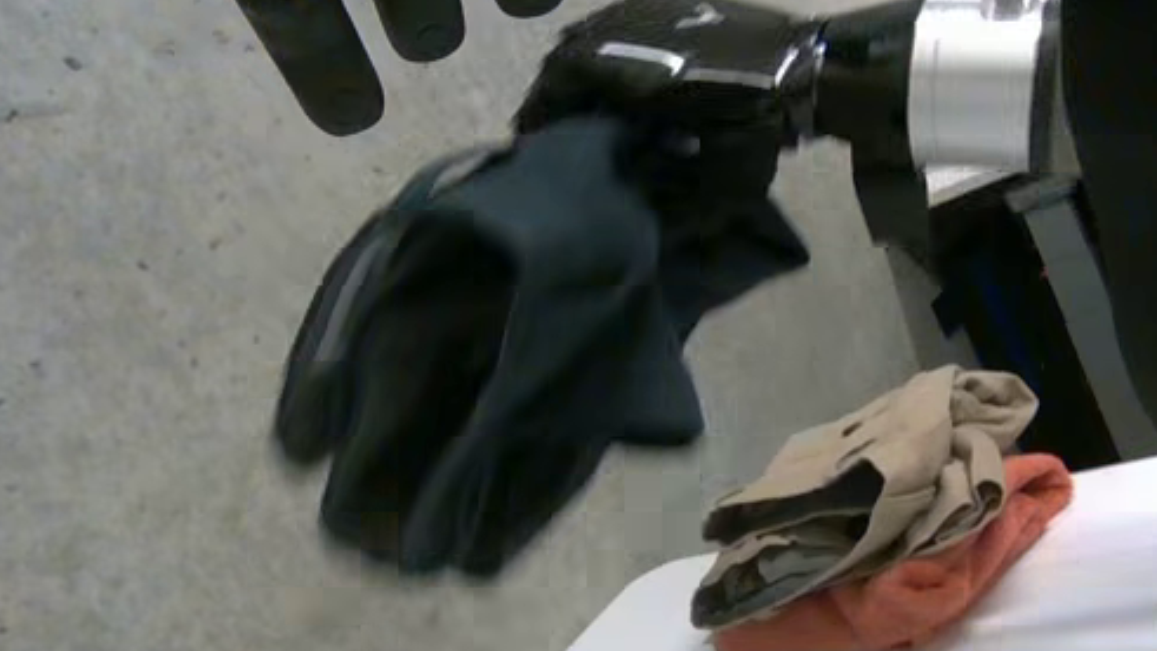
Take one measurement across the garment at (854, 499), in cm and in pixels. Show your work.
True size ≈ 26.1 cm
Edges: (712, 569), (1036, 410)
Size in the image = sqrt((1036 - 712)^2 + (569 - 410)^2) = 361 px
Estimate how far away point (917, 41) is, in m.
0.336
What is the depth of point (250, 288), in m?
0.707
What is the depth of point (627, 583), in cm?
93.9
